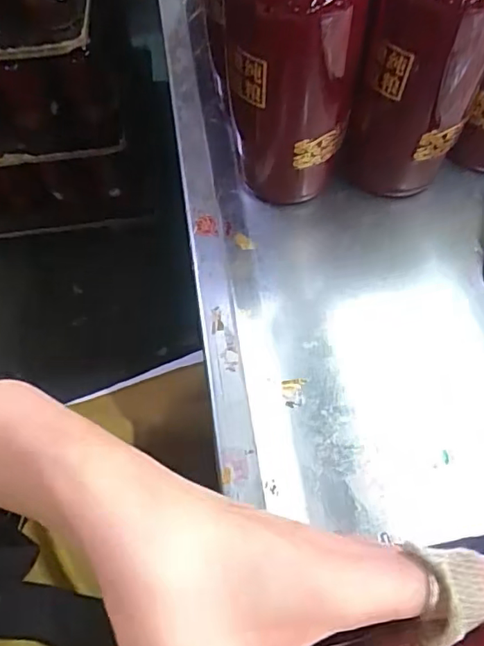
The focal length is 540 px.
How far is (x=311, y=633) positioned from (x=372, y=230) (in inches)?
11.69

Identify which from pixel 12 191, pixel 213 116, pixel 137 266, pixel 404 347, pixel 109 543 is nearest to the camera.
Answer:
pixel 109 543

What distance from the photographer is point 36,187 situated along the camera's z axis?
3.731 ft

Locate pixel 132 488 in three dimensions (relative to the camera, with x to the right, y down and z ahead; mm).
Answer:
(-38, 57, 191)

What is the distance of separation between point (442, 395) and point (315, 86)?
0.213 m

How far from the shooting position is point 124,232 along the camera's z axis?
1230mm

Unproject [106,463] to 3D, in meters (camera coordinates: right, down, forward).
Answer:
(-0.049, 0.050, 0.198)

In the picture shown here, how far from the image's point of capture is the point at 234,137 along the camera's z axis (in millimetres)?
451

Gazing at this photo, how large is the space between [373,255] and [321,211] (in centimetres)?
5.4

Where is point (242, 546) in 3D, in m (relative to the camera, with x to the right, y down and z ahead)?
(0.000, 0.073, 0.181)

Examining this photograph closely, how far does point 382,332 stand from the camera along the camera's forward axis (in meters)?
0.362

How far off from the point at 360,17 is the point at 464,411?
0.802ft

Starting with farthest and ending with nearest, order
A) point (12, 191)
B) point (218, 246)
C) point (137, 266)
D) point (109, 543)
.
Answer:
point (137, 266), point (12, 191), point (218, 246), point (109, 543)

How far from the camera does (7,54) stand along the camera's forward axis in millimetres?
824

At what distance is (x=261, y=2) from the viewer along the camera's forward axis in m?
0.300

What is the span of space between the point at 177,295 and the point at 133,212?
0.249 metres

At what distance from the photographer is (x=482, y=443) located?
0.327 metres

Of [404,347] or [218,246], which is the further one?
[218,246]

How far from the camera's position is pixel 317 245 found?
0.402 metres

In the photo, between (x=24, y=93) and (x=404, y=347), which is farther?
(x=24, y=93)

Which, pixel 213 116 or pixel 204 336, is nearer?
pixel 204 336

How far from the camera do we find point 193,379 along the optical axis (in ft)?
1.850

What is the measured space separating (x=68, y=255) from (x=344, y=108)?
100.4 cm
